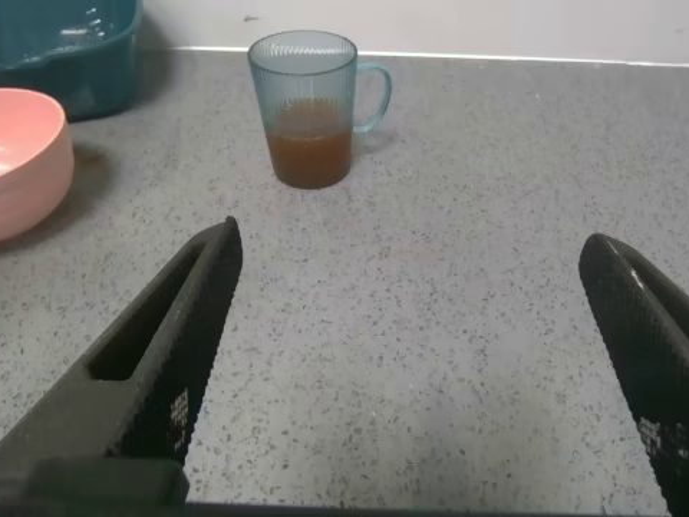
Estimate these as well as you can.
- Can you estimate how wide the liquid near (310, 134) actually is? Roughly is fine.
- About 7 cm.
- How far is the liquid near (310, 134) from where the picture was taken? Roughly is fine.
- About 37 cm.
